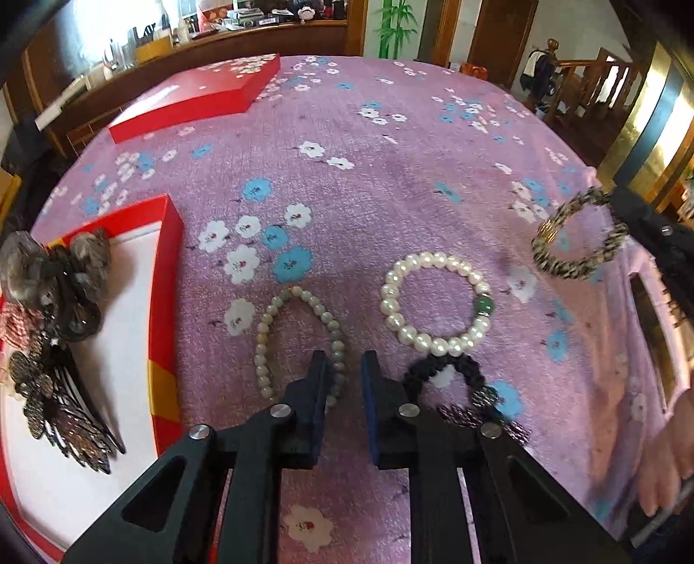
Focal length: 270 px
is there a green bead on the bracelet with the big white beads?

yes, there's one green bead on its right side.

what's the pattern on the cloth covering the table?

it has white and blue flowers scattered over a purple background.

is the red tray at [167, 278] further away than 8 centimetres from cam
(yes/no)

yes

Which is the more distant of the spot at [144, 186] and the spot at [445, 373]?

the spot at [144, 186]

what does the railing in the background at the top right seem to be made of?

brown wood

